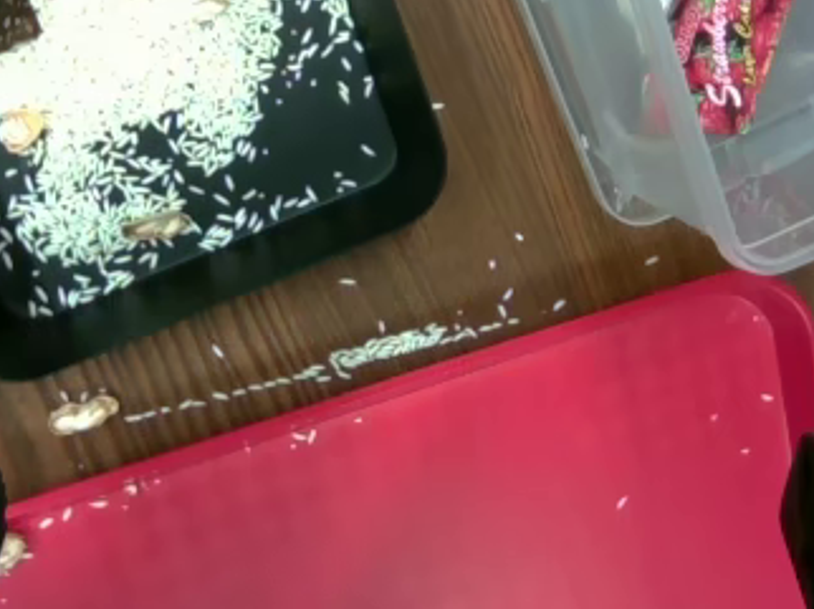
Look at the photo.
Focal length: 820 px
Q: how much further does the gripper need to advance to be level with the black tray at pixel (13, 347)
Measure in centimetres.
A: 18.0 centimetres
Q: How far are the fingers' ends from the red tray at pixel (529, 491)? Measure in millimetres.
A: 308 millimetres
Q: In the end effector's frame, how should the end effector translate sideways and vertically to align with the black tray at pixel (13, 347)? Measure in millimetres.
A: left: 143 millimetres; down: 119 millimetres
